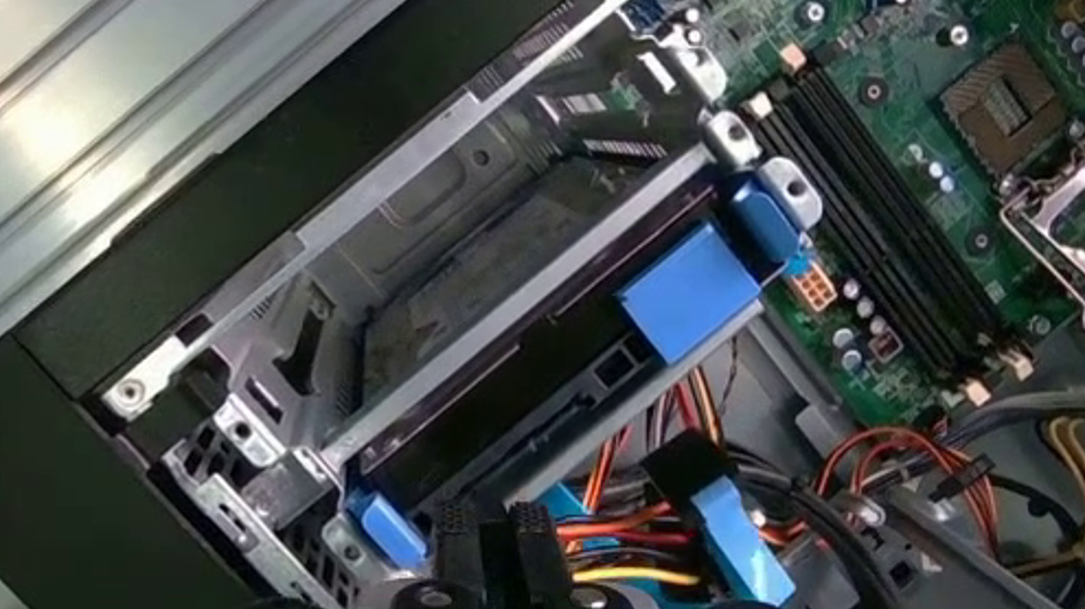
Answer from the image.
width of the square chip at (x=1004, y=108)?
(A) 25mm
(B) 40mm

B

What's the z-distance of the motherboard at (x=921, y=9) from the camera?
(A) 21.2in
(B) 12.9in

B

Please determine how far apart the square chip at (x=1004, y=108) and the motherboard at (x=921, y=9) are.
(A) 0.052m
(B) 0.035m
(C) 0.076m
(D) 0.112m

A

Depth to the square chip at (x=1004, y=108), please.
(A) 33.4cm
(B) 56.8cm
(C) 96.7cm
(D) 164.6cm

A

